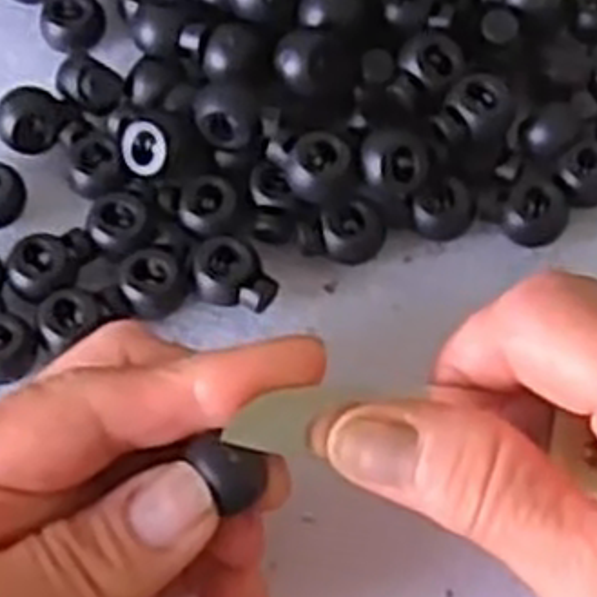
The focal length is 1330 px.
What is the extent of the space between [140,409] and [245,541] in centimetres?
4.0

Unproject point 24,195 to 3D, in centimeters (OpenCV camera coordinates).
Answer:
(-7.2, -2.7, 35.2)

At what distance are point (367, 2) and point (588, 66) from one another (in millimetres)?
62

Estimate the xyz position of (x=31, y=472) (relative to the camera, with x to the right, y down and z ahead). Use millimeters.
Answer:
(-52, 34, 261)

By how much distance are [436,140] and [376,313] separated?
1.83 inches

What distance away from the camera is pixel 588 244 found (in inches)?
13.70

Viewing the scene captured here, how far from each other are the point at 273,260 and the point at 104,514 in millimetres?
100

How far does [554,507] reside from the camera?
0.25 metres

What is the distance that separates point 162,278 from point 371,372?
57 millimetres

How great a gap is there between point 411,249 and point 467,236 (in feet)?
0.05

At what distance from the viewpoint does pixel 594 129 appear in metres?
0.35

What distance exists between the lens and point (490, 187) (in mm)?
345

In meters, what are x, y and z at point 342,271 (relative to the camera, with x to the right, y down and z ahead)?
(0.011, -0.007, 0.344)

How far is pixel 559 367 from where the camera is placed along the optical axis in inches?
9.97

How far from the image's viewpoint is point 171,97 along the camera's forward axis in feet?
1.15

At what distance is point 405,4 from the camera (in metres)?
0.35

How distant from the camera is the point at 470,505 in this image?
256mm

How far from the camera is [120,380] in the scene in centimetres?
26.8
